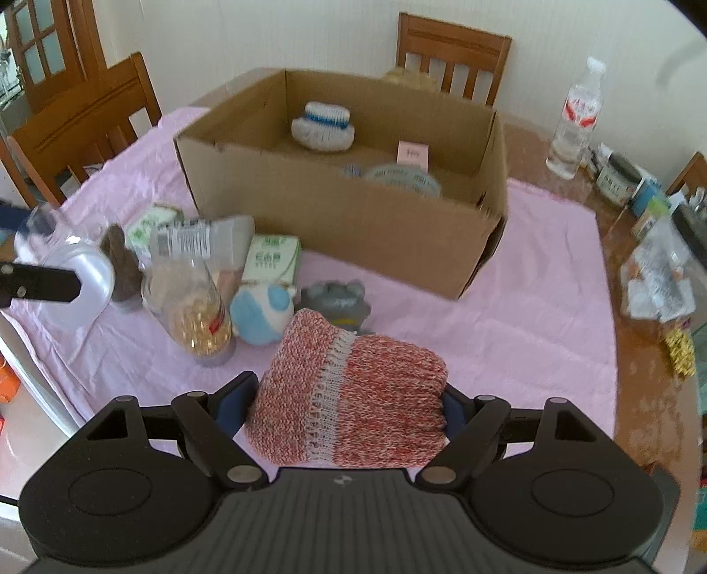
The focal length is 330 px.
From the surface at x=325, y=326 to the green-and-white carton seen at x=272, y=261 it is 0.166 metres.
The distance between the lens and the knit roll seen at x=354, y=389 is 0.112 metres.
In this image, the depth of the surface at x=116, y=106 is roughly 0.530 metres.
Relative to the camera, the green-and-white carton seen at x=272, y=261 sits at a depth of 0.279 metres.
The scene depth at the surface at x=195, y=81 is 1.221 metres.
In terms of distance to the camera, between the surface at x=446, y=323 and the surface at x=308, y=120 the larger belongs to the surface at x=308, y=120.
Measured from the camera, the surface at x=325, y=326 is 0.129 metres away.
